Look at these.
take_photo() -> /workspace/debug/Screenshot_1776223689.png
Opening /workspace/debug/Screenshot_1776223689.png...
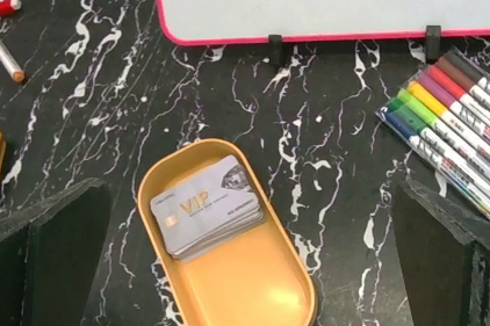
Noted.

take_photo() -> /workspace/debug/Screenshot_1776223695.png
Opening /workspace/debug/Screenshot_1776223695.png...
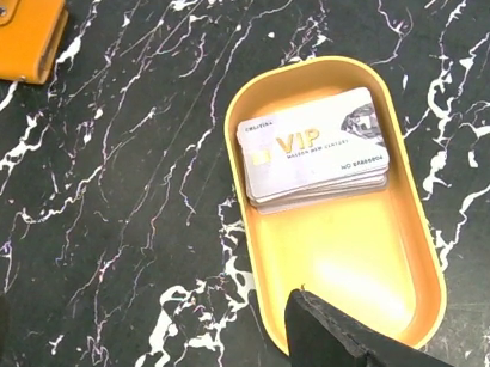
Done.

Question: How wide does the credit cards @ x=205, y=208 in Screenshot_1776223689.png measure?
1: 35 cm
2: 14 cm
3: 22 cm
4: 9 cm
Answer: 4

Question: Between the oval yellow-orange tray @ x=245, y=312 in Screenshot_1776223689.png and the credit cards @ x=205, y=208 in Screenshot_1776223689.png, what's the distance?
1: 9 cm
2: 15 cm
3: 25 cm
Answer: 1

